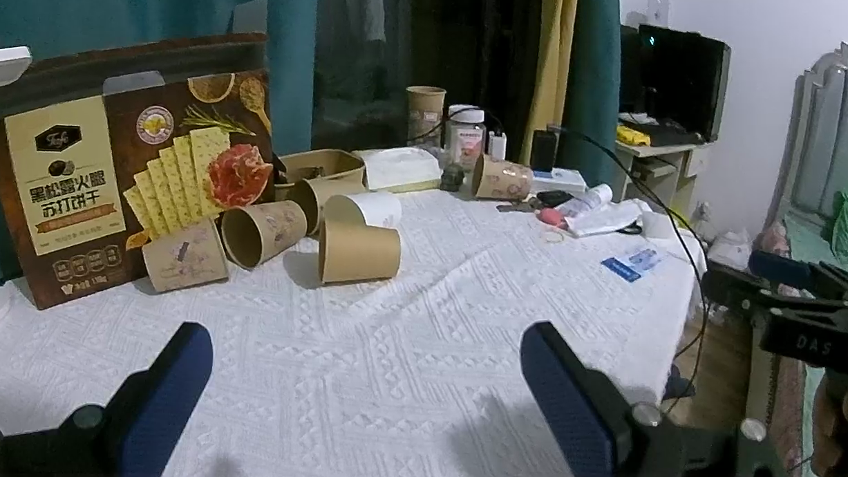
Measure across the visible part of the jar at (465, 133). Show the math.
Actual size ≈ 11.7 cm
Opposite edges: (464, 169), (467, 104)
Apparent size = sqrt((467 - 464)^2 + (169 - 104)^2) = 65 px
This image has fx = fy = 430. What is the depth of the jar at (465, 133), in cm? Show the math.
Depth = focal length * actual size / apparent size = 430 * 11.7 / 65 = 77.4 cm
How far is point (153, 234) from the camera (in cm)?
43.4
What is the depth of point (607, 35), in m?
0.950
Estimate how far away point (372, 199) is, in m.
0.503
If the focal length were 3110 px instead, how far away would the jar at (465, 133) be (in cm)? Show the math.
Depth = focal length * actual size / apparent size = 3110 * 11.7 / 65 = 559.8 cm
